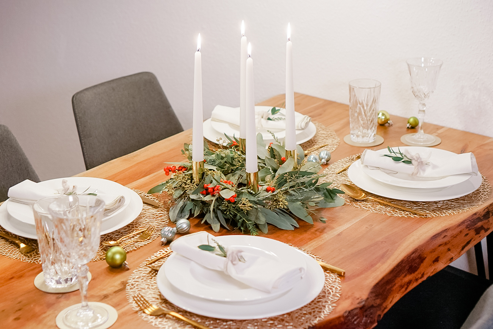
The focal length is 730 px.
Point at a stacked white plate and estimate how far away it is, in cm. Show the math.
Location: (232, 291)
Edge pixels: (158, 287), (324, 279)
Apparent span = √((324 − 158)² + (287 − 279)²) = 166 px
True span ≈ 25.8 cm
Depth = focal length × true span / apparent span = 730 × 25.8 / 166 = 113.5 cm
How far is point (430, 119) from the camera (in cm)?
199.6
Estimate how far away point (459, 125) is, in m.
1.930
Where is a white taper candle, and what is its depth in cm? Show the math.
Location: (250, 118)
Edge pixels: (248, 43), (251, 171)
Apparent span = √((251 − 248)² + (171 − 43)²) = 128 px
True span ≈ 22.8 cm
Depth = focal length × true span / apparent span = 730 × 22.8 / 128 = 130.0 cm
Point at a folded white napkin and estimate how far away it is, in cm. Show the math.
Location: (234, 264)
Edge pixels: (171, 242), (299, 280)
Apparent span = √((299 − 171)² + (280 − 242)²) = 134 px
True span ≈ 20.9 cm
Depth = focal length × true span / apparent span = 730 × 20.9 / 134 = 113.9 cm
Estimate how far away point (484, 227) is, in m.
1.437
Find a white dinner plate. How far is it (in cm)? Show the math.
Location: (251, 306)
Edge pixels: (167, 297), (323, 284)
Apparent span = √((323 − 167)² + (297 − 284)²) = 157 px
True span ≈ 24.1 cm
Depth = focal length × true span / apparent span = 730 × 24.1 / 157 = 112.1 cm
